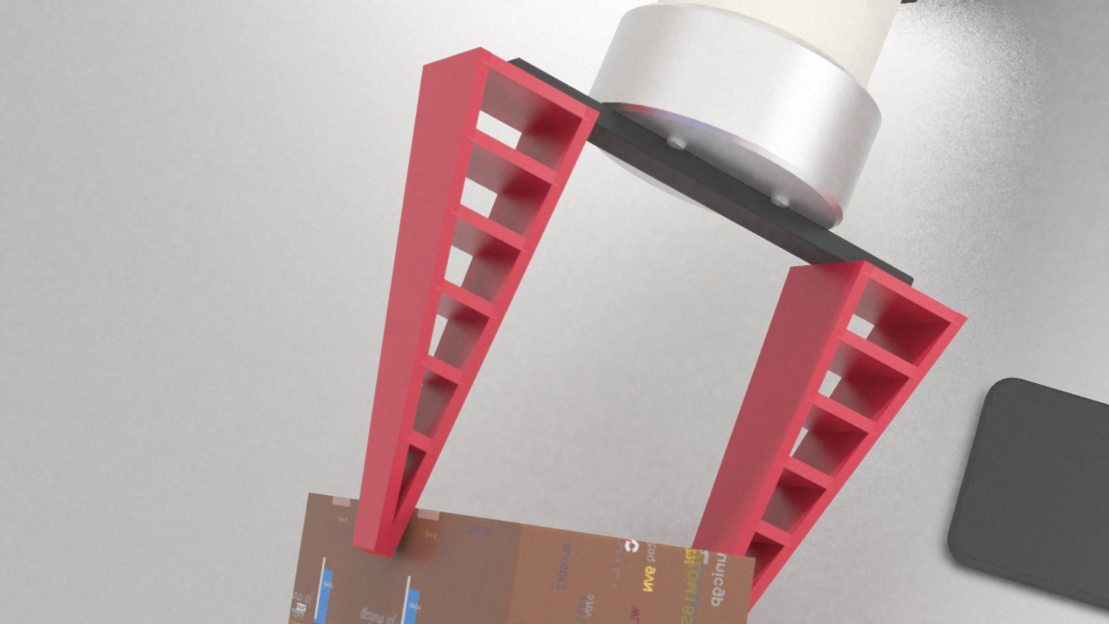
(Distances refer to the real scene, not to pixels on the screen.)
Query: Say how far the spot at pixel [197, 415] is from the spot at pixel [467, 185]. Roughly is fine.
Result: About 13 cm apart.
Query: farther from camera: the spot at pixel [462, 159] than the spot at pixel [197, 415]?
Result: nope
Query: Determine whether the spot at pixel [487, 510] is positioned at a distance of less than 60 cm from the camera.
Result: nope
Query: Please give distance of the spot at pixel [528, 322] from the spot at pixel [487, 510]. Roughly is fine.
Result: approx 7 cm
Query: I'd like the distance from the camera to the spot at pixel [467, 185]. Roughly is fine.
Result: Roughly 89 cm from the viewpoint.
